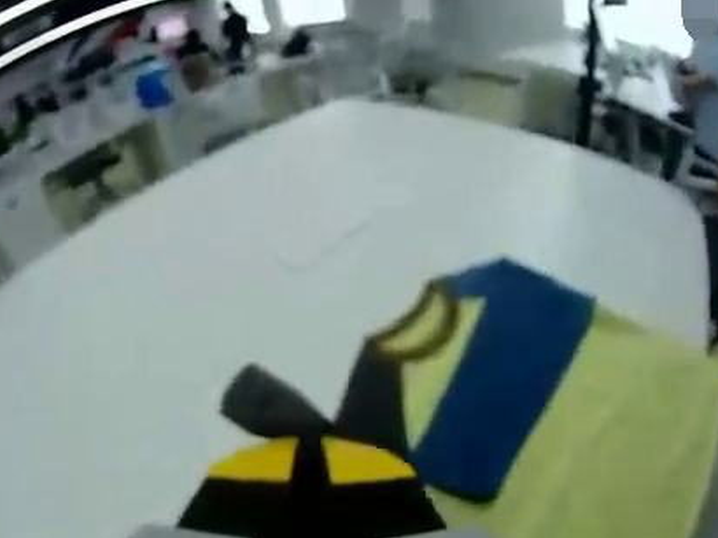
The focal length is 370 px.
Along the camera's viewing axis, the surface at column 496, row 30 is 361.6 cm out.
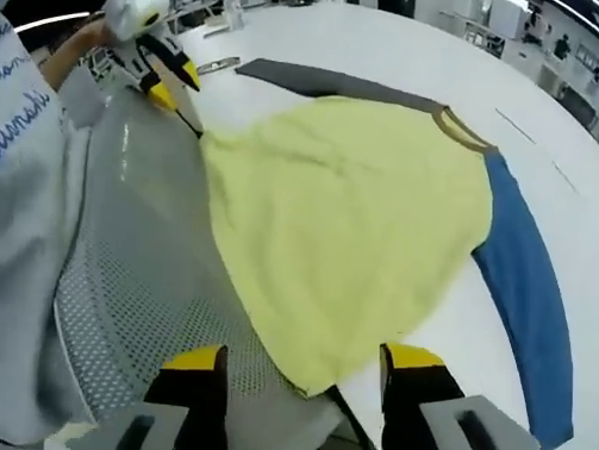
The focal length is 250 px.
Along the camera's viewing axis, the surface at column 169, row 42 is 24.9 cm out.
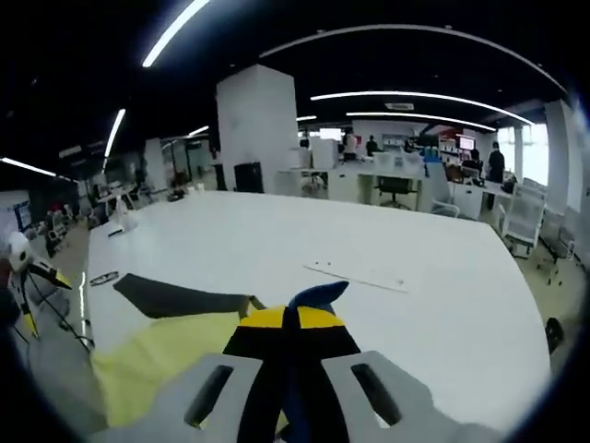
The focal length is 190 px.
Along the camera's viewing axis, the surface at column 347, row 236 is 64.8 cm out.
